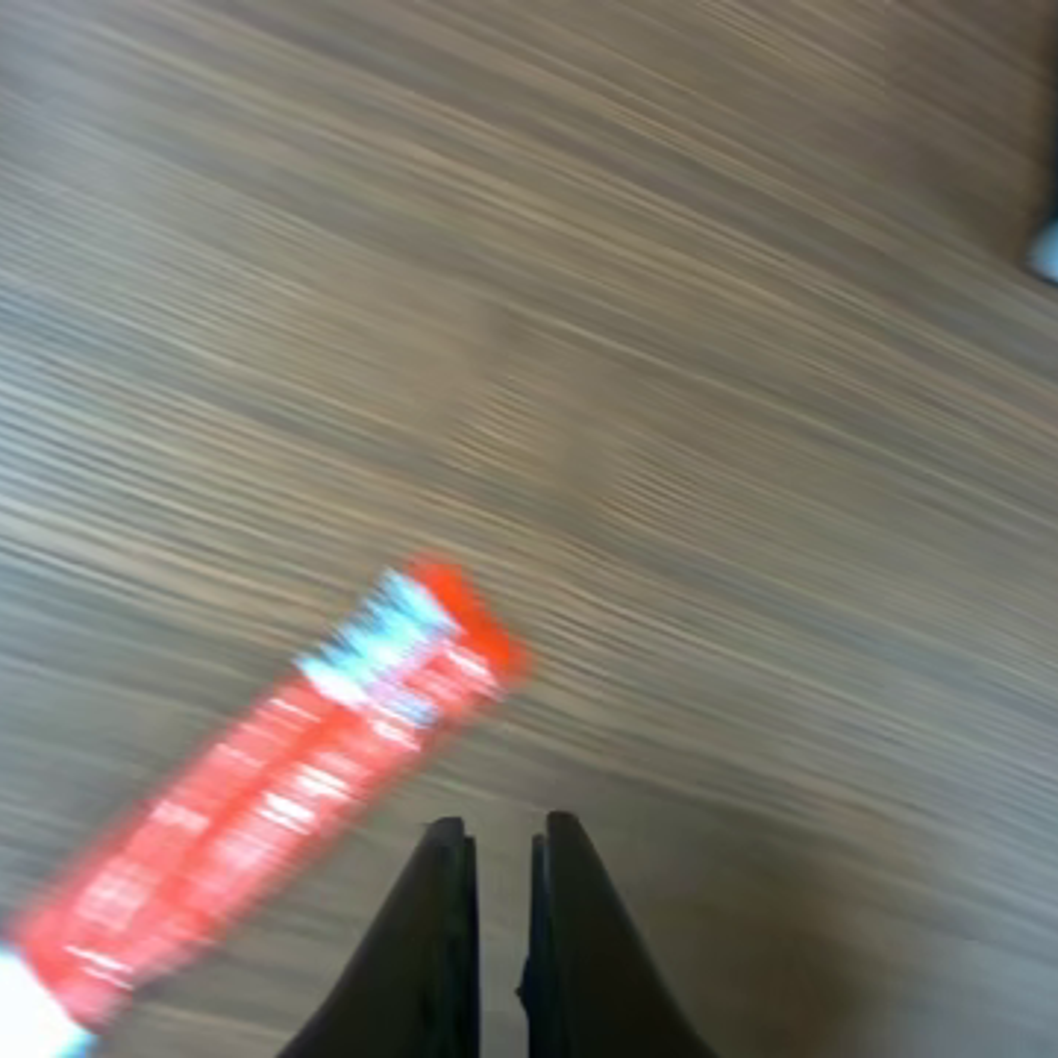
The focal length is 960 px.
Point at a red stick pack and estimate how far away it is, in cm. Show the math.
Pixel: (177, 871)
Edge pixels: (160, 796), (251, 904)
Size in the image = sqrt((251 - 160)^2 + (904 - 796)^2) = 141 px
True size: about 3.1 cm
Distance from the camera = focal length * true size / size in the image = 960 * 3.1 / 141 = 21.1 cm
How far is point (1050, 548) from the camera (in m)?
0.291
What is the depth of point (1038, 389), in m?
0.295
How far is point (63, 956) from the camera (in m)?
0.197
